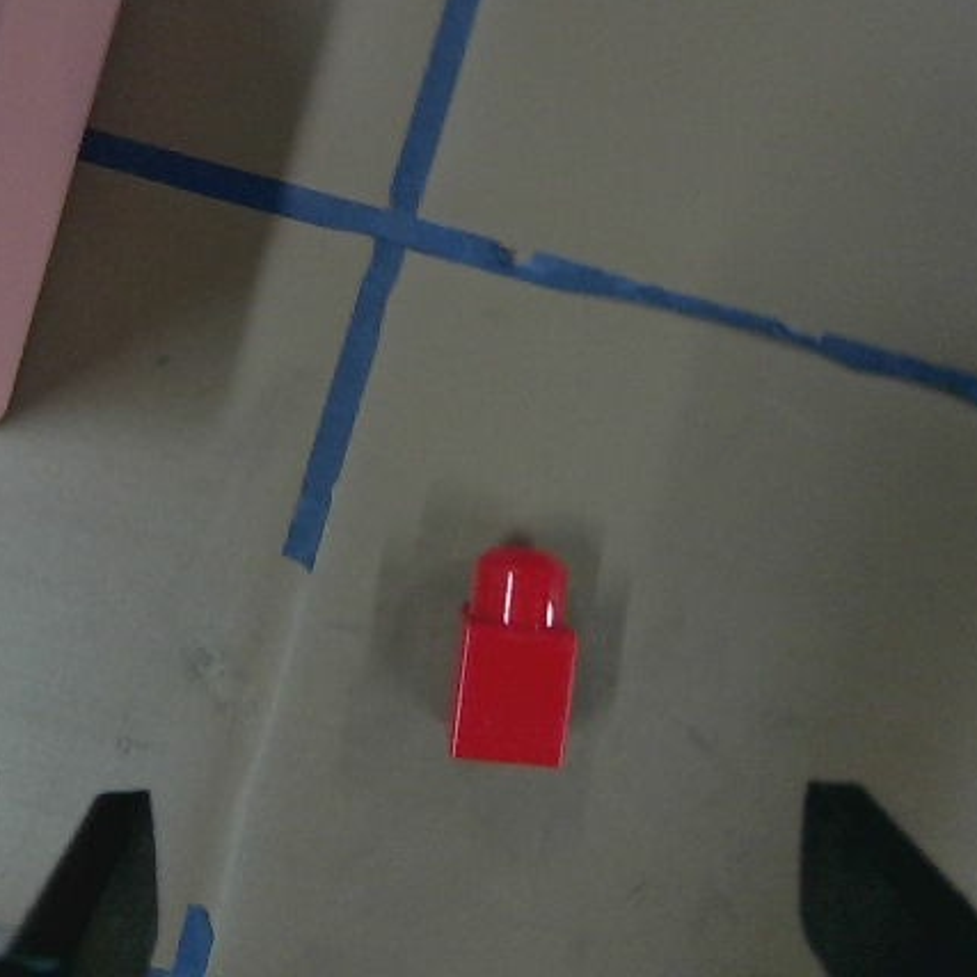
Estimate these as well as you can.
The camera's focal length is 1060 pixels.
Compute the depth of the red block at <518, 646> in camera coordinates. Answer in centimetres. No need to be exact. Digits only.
29
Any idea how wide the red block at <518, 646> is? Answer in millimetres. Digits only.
30
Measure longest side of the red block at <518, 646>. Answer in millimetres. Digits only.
58
